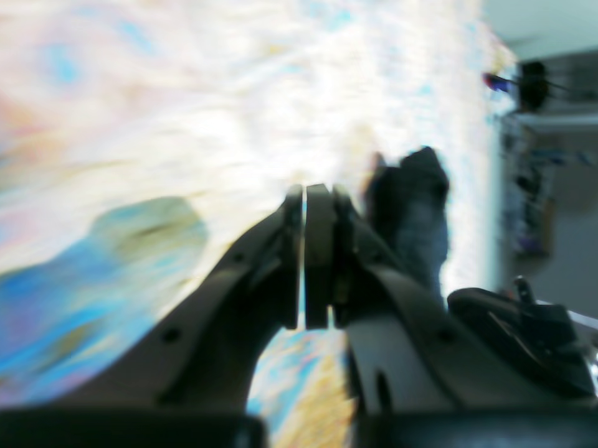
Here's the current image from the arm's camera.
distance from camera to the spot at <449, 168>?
519 millimetres
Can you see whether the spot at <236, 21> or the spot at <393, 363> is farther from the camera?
The spot at <236, 21>
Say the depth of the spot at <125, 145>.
125 millimetres
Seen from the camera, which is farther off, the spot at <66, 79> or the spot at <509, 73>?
The spot at <509, 73>
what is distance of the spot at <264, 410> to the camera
188 millimetres
